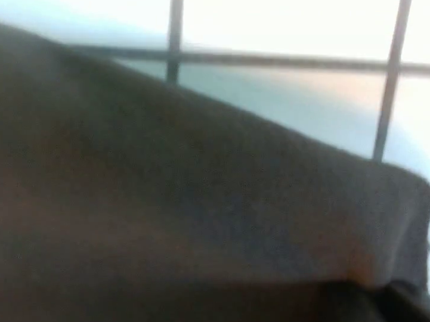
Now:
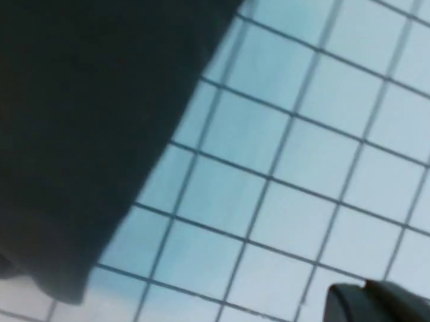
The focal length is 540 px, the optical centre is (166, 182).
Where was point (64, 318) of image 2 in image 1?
out of view
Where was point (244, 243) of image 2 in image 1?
out of view
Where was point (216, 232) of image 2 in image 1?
out of view
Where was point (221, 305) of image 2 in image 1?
out of view
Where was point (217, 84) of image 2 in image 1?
out of view
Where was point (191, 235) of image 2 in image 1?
out of view
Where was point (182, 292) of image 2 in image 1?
out of view
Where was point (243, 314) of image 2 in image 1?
out of view
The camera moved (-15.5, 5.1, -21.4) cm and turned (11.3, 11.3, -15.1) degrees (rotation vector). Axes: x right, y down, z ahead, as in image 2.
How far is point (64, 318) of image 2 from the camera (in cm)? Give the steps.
Same point in image 1: out of view, so can't triangulate
Depth ≈ 30.6 cm
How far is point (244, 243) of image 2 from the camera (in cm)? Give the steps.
Same point in image 1: out of view, so can't triangulate
Depth ≈ 32.1 cm
